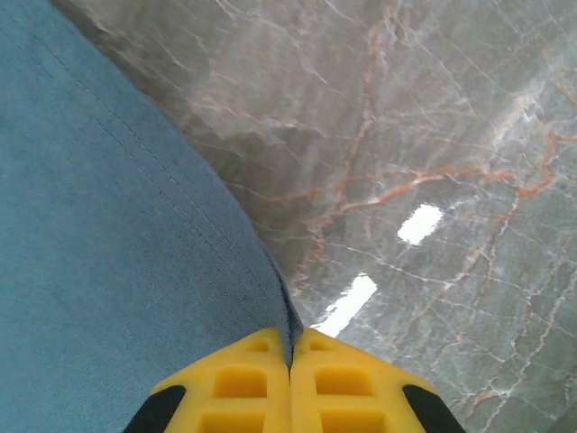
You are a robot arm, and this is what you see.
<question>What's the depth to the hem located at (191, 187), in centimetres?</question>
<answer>It's roughly 12.4 centimetres from the lens.</answer>
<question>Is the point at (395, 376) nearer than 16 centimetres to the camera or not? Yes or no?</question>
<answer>Yes.</answer>
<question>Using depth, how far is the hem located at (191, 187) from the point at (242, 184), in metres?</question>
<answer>They're about 0.018 metres apart.</answer>
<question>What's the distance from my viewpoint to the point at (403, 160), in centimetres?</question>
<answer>I'd say 12.8 centimetres.</answer>
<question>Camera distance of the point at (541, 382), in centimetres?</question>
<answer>It's roughly 14.5 centimetres from the lens.</answer>
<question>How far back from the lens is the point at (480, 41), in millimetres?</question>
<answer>122 millimetres, roughly.</answer>
